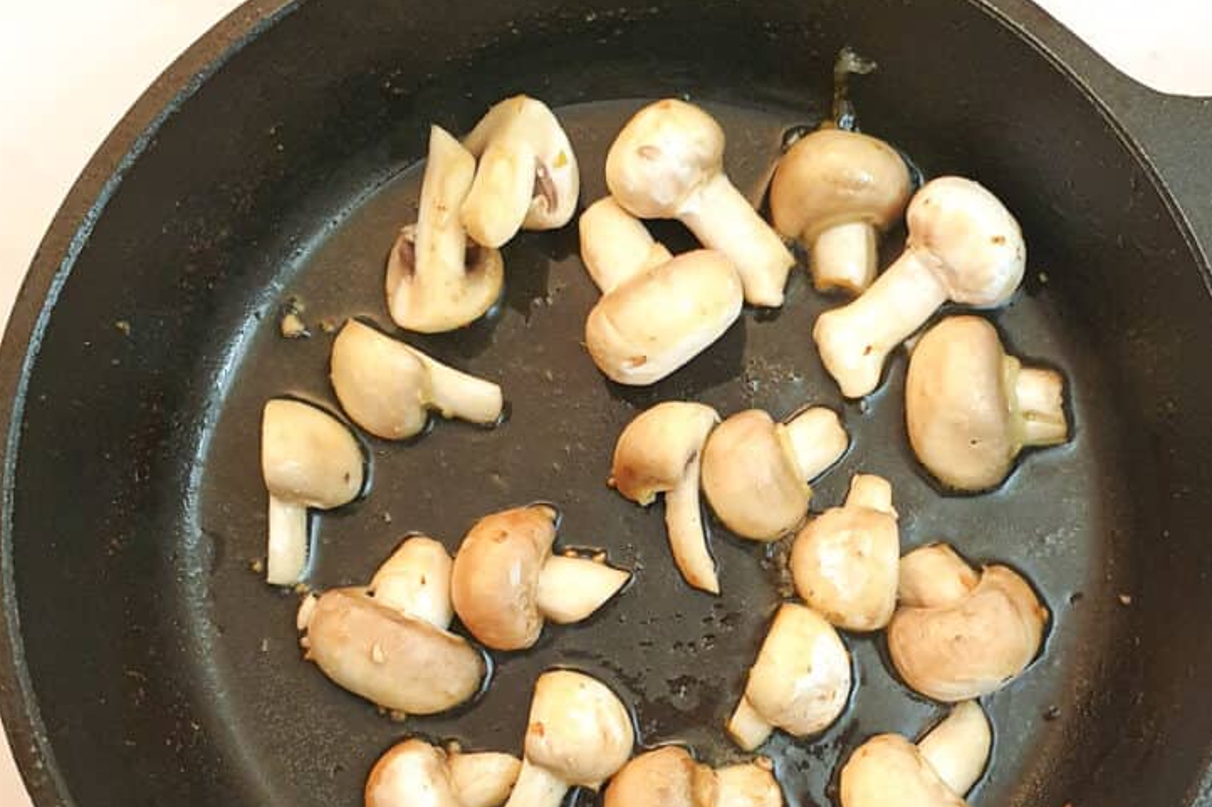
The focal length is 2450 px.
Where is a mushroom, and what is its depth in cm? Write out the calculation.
Pixel: (925, 281)
Edge pixels: (830, 373), (1003, 203)
Apparent span = √((1003 − 830)² + (373 − 203)²) = 243 px
Actual span ≈ 5.3 cm
Depth = focal length × actual span / apparent span = 2450 × 5.3 / 243 = 53.4 cm
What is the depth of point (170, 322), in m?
0.533
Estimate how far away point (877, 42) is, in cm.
52.7
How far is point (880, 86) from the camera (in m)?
0.537
